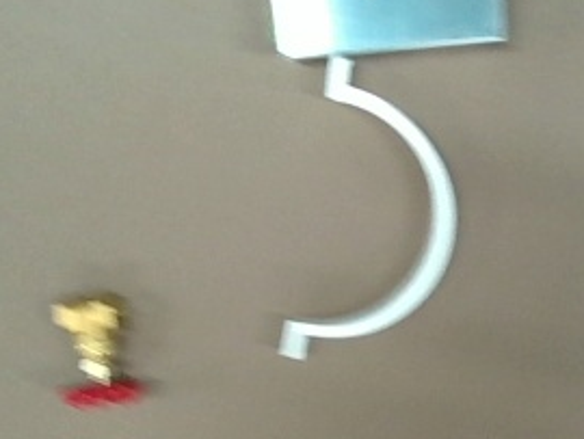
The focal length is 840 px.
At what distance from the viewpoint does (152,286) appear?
1.931 ft

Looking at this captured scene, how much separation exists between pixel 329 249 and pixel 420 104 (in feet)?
0.37

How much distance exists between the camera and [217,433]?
60.8cm

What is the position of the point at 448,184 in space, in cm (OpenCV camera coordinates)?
(10.4, -2.2, 55.7)

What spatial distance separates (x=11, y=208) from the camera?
585 millimetres

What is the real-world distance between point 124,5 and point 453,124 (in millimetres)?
216

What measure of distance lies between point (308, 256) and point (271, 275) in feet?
0.10

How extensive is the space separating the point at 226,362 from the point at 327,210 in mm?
131

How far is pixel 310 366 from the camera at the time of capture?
59.1 centimetres

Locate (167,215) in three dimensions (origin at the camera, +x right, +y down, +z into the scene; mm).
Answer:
(-81, -1, 578)

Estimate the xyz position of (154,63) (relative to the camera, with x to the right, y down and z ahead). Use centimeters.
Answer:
(-8.4, -9.5, 55.8)

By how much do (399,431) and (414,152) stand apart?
0.662 feet

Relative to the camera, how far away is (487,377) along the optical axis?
0.58 metres

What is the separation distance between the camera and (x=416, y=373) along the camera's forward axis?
23.07 inches

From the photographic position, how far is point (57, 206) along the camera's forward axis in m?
0.58

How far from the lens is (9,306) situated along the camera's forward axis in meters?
0.60

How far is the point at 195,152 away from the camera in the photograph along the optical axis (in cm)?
56.8

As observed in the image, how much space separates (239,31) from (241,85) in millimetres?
32
